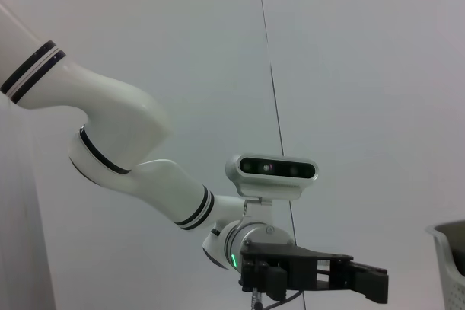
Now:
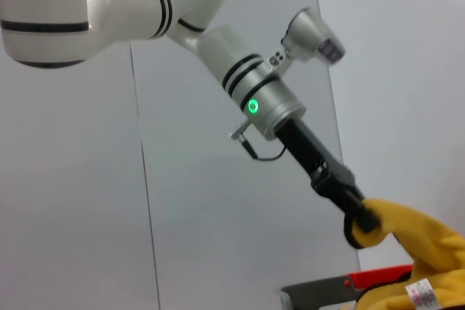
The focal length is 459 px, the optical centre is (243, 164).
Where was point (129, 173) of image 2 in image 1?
[258, 101]
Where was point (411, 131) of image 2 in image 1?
out of view
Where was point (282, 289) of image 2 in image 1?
[436, 228]
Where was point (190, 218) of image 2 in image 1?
[324, 147]
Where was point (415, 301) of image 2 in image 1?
out of view
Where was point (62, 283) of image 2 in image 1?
hidden
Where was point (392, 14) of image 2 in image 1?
out of view
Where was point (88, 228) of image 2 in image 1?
[221, 159]
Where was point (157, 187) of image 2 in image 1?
[287, 115]
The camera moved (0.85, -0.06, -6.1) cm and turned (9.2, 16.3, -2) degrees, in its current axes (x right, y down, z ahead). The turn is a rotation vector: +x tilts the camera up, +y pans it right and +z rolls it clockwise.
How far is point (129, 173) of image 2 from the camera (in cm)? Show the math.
Match in image 1: (258, 101)
Lens distortion: small
Corrected for the turn = (258, 101) rotated by (-9.2, -16.3, 2) degrees = (126, 173)
Shift in x = 126 - 129 = -3 px, too small to triangulate
Depth ≈ 79.9 cm
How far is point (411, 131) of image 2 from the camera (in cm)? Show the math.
Match in image 1: out of view, so can't triangulate
Depth ≈ 73.8 cm
